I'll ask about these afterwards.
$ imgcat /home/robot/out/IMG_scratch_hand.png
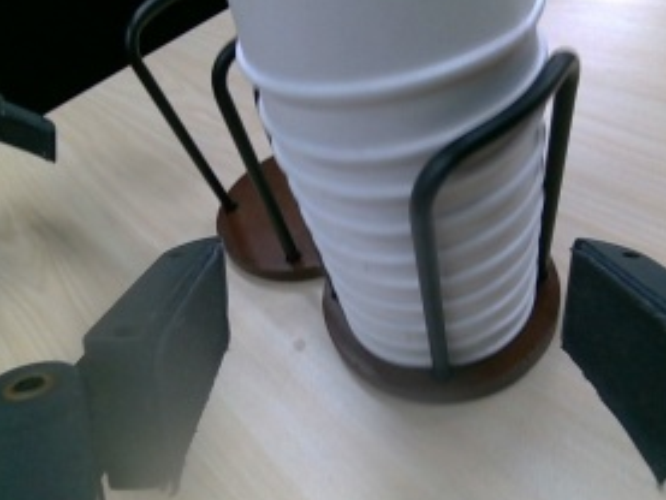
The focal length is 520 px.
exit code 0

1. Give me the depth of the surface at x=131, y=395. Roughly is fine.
7 cm.
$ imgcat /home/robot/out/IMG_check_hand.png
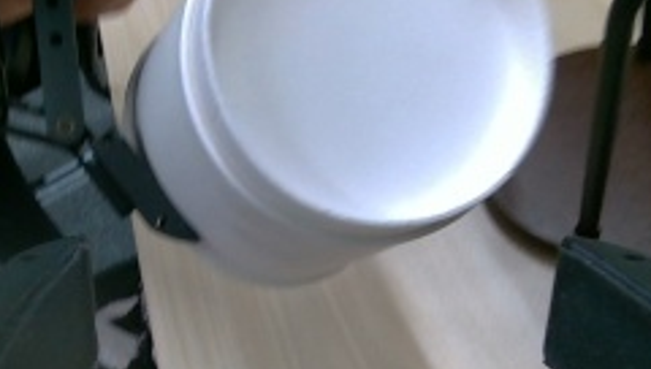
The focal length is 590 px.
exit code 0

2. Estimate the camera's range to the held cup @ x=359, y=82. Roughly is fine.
10 cm.
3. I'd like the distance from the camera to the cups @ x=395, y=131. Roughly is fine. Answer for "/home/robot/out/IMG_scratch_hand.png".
13 cm.
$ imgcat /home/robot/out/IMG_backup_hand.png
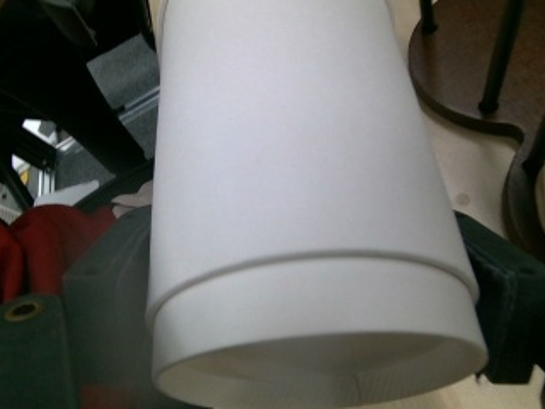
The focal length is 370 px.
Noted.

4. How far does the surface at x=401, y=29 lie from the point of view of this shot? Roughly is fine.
24 cm.
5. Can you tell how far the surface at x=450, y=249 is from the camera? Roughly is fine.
6 cm.
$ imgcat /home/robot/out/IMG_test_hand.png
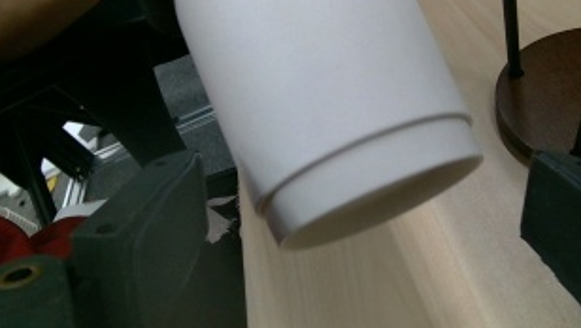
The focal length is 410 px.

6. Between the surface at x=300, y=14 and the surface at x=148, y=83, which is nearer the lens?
The surface at x=300, y=14.
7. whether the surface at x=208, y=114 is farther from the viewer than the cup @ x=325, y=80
Yes.
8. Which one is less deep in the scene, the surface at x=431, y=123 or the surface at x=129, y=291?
The surface at x=129, y=291.
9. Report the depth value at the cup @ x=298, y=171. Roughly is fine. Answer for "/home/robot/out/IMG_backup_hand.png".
6 cm.
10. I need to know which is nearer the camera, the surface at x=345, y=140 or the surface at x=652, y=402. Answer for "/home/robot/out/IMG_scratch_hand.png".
The surface at x=652, y=402.
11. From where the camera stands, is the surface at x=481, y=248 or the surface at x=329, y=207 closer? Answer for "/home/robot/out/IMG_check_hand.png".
The surface at x=329, y=207.
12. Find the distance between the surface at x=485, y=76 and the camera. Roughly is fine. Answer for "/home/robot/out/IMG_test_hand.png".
25 cm.
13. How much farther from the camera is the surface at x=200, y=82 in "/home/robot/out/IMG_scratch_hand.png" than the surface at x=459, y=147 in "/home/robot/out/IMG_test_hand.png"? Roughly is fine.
38 cm.
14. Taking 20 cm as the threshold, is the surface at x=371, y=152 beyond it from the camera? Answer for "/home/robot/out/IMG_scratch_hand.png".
No.
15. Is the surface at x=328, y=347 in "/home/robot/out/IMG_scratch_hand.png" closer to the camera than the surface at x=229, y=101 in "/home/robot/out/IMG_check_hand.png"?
No.
